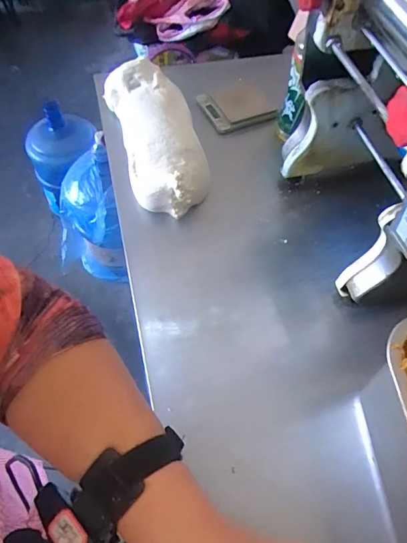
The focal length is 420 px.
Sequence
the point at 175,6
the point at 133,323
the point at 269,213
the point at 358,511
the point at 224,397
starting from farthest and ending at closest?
the point at 133,323 > the point at 175,6 > the point at 269,213 > the point at 224,397 > the point at 358,511

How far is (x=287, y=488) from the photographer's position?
18.81 inches

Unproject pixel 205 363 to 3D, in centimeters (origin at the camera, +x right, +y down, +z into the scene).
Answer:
(0.2, 12.0, 54.6)

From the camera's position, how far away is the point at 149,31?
105.8 centimetres

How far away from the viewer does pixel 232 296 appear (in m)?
0.59

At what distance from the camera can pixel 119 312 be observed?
1.40 meters

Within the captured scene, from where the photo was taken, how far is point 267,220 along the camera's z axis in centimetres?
67.5

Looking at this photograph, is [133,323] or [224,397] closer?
[224,397]

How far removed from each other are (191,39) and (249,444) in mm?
1035

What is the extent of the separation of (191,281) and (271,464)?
0.26 meters

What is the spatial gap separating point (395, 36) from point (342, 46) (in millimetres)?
74

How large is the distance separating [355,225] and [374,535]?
0.42m

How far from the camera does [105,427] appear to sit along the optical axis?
283 millimetres

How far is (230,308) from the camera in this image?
1.907ft

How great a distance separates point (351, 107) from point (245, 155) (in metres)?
0.20

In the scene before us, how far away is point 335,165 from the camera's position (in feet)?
2.31

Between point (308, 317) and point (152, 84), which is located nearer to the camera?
point (308, 317)

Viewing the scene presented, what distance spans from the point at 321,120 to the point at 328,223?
0.16 metres

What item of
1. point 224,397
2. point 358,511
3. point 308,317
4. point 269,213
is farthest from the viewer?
point 269,213

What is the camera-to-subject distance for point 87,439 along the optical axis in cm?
28.0

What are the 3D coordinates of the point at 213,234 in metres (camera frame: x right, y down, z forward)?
(0.016, -0.057, 0.649)

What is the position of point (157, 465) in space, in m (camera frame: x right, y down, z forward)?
(-0.030, 0.129, 0.279)

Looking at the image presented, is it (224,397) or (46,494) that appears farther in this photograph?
(224,397)
